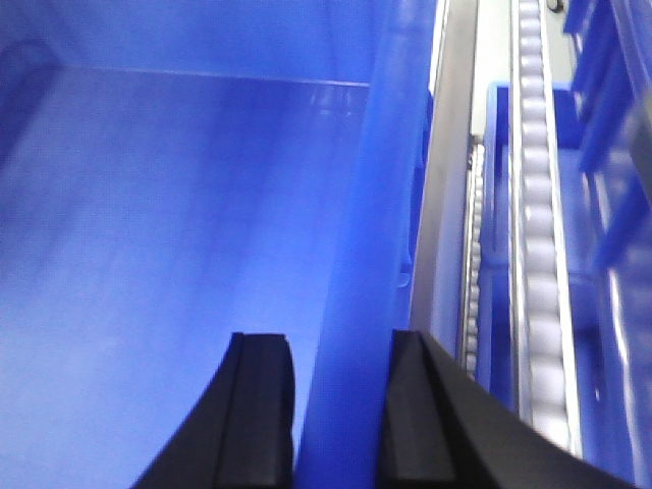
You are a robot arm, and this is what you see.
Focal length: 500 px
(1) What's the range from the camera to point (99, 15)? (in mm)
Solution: 346 mm
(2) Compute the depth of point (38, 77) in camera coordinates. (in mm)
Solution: 385 mm
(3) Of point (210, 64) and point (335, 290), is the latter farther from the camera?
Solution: no
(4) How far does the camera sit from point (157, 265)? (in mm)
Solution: 298 mm
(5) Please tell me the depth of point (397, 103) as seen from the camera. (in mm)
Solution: 156 mm
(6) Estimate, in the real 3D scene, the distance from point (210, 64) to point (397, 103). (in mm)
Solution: 241 mm
